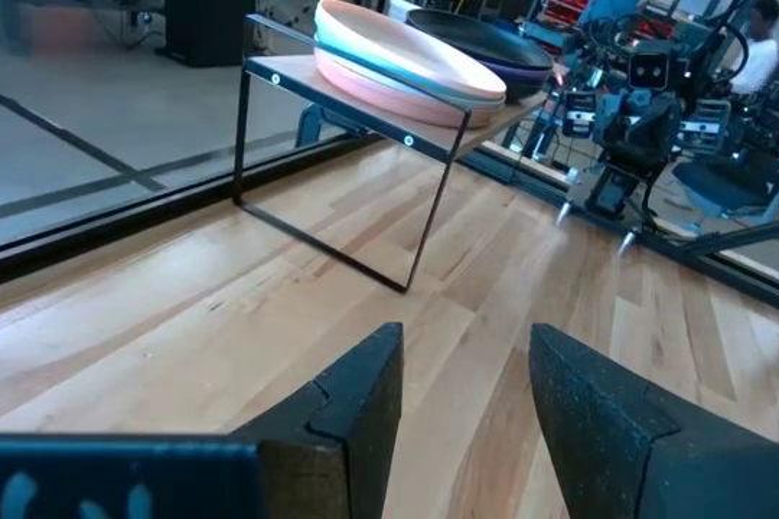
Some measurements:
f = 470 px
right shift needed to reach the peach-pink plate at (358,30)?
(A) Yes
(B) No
(B) No

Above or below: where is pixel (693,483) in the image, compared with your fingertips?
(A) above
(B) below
(B) below

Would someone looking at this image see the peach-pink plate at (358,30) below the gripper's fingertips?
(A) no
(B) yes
(A) no

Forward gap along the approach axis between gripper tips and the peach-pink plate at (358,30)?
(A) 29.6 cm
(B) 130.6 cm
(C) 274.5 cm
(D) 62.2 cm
(A) 29.6 cm

